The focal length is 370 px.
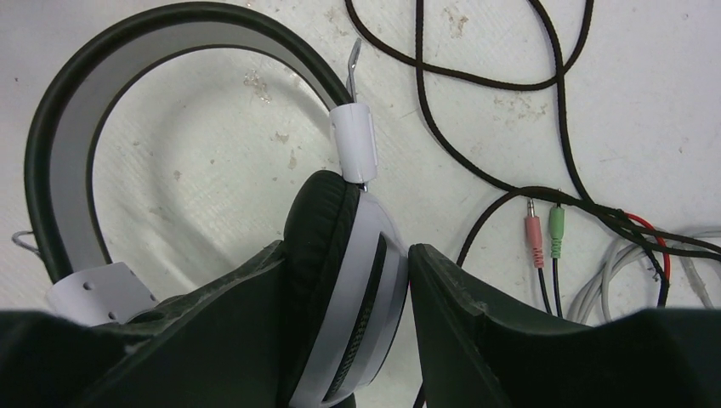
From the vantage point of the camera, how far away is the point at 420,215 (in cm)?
24.6

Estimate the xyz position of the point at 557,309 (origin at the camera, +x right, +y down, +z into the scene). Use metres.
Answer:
(0.138, 0.074, 0.253)

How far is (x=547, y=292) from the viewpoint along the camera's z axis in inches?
10.28

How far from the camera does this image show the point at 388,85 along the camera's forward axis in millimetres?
237

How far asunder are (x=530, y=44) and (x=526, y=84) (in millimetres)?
26

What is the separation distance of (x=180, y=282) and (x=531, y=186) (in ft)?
0.79

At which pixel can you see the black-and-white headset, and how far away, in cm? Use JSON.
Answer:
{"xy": [76, 110], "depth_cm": 15.9}

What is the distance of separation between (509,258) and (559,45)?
146 millimetres

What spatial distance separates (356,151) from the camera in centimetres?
14.9

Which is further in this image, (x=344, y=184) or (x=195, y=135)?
(x=195, y=135)

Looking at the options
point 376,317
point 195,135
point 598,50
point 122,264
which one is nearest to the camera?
point 376,317

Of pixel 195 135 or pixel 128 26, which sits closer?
pixel 128 26

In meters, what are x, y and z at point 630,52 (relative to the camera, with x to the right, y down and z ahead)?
(0.189, -0.105, 0.252)

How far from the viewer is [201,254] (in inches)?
9.18

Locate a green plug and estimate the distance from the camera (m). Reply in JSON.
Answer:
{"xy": [556, 228], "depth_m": 0.249}

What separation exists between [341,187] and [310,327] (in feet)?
0.17

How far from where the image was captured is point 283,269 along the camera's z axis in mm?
125

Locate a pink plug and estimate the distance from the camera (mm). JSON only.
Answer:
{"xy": [534, 231], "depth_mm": 248}

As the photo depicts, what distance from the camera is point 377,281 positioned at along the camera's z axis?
127 millimetres

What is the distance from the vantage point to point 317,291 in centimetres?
11.6
